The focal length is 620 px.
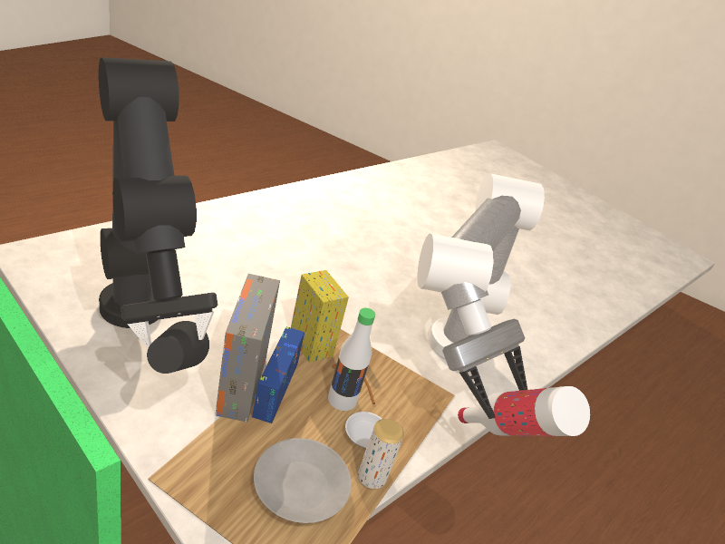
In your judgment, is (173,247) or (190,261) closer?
(173,247)

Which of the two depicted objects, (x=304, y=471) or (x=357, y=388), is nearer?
(x=304, y=471)

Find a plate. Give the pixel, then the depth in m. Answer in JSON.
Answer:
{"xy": [302, 480], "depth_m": 1.079}

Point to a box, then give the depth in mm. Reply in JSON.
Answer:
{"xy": [319, 314], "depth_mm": 1250}

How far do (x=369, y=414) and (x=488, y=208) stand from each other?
18.29 inches

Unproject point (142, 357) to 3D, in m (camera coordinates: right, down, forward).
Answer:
(-0.439, 0.171, 1.235)

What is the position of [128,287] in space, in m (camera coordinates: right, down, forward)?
(-0.477, 0.032, 1.259)

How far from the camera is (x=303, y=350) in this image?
1338 mm

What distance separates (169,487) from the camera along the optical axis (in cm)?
101.9

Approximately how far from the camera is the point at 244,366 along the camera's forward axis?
3.542 ft

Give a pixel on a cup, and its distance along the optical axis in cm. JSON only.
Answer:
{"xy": [178, 348], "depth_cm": 95.3}

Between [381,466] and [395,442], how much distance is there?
64 millimetres

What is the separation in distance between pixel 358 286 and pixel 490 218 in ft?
1.657

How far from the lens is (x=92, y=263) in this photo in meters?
1.434

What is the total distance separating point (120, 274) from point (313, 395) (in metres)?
0.451

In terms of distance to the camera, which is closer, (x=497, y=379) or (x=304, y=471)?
(x=304, y=471)

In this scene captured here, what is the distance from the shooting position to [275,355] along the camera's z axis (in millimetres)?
1184

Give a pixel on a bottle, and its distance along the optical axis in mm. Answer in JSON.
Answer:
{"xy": [352, 364], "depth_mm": 1163}

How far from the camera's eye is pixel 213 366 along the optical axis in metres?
1.257

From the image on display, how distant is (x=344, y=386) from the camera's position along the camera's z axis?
1.198m

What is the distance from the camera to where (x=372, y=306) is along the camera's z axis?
60.40 inches
